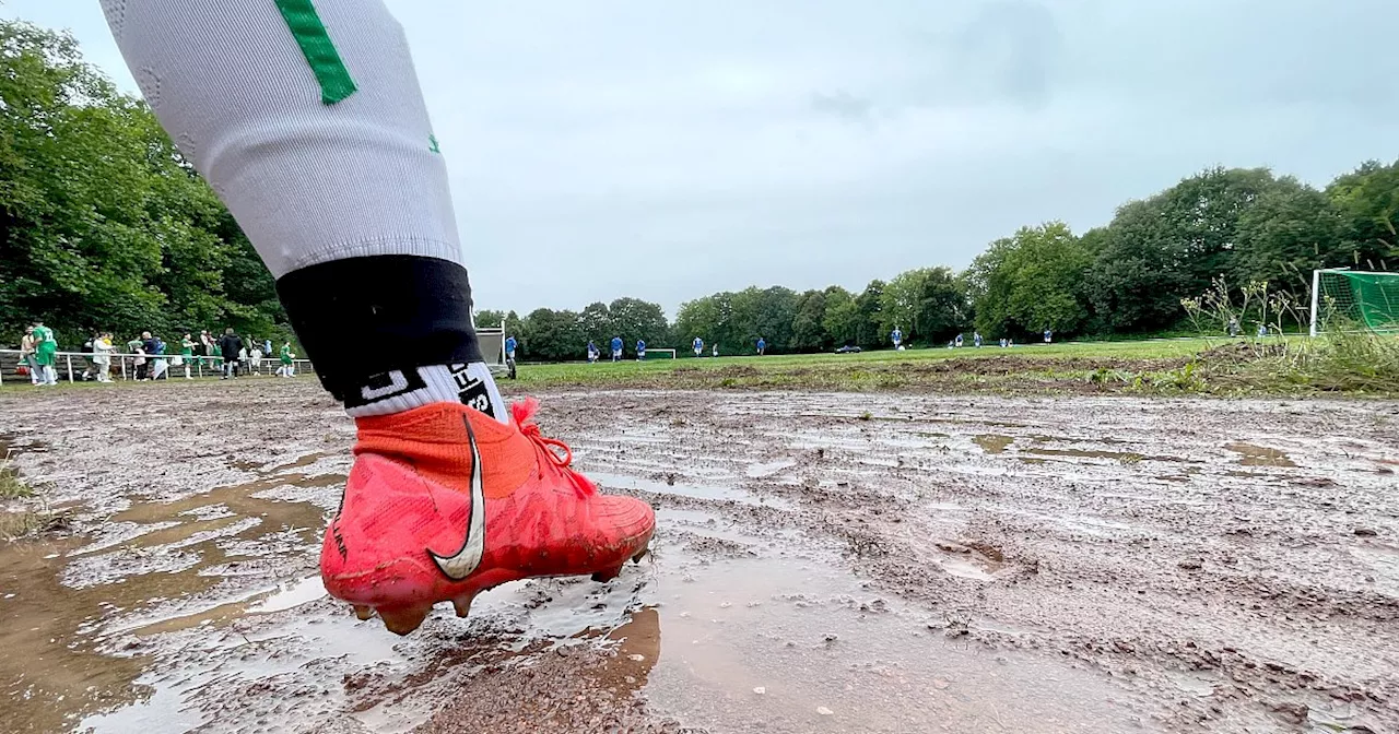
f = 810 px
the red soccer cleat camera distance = 602 mm
